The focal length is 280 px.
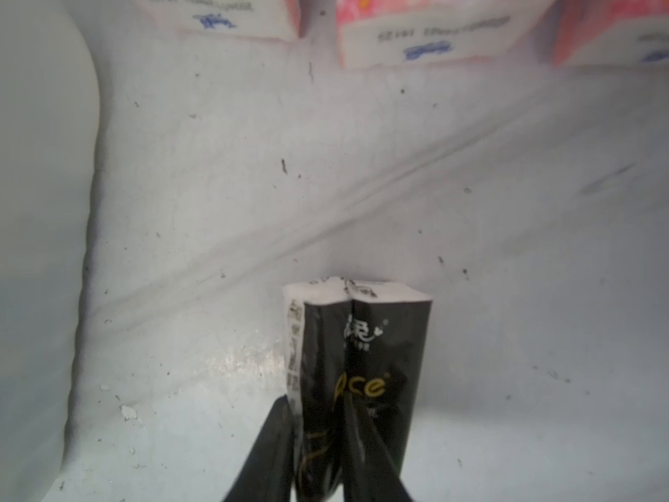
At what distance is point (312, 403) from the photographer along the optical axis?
0.072 m

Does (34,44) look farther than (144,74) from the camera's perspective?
No

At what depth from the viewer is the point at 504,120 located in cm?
9.6

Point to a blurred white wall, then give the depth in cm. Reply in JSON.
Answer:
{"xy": [6, 218], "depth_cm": 7.8}

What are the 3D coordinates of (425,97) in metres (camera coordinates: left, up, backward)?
(-0.030, 0.049, -0.097)

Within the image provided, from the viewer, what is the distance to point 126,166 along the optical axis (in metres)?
0.109

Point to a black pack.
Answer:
(361, 347)

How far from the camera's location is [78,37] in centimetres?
9.7

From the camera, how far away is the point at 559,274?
0.331 ft

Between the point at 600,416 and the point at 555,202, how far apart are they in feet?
0.242

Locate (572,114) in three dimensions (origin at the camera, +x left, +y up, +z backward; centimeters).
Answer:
(-7.6, 4.1, -9.4)

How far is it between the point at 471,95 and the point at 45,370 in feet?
0.615

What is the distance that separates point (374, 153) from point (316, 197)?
0.025 m

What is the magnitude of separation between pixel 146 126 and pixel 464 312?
0.452 feet

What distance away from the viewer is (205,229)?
0.110m

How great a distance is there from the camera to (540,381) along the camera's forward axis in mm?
106

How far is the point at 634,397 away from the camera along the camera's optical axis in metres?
0.104
